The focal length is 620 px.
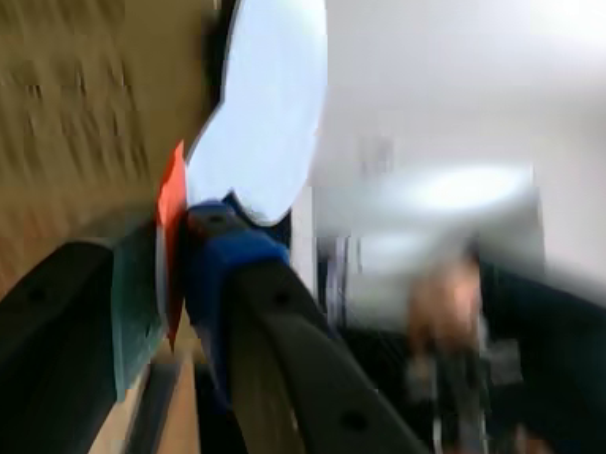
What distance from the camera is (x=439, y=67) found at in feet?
6.726

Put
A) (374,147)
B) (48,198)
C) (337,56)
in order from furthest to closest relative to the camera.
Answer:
(374,147)
(337,56)
(48,198)

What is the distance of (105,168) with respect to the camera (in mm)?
132

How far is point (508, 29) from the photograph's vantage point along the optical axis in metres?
1.812

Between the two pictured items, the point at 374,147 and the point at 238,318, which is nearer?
the point at 238,318

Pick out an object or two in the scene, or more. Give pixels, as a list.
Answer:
- paddle [274,70]

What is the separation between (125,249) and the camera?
0.101 meters

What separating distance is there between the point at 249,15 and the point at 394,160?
7.868 feet

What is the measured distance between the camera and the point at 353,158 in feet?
8.224

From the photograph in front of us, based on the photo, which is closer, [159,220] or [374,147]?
[159,220]

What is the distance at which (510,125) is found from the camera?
2.465 meters

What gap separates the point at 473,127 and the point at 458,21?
29.89 inches

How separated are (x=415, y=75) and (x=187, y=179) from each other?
2079 mm

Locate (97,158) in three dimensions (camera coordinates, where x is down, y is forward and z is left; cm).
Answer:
(-1.5, 13.1, 4.5)

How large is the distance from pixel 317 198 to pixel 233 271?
250.1cm

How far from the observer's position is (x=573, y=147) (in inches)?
96.06

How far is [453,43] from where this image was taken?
189.7cm

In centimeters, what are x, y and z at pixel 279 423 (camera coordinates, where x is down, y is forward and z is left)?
(2.3, 7.4, 0.3)
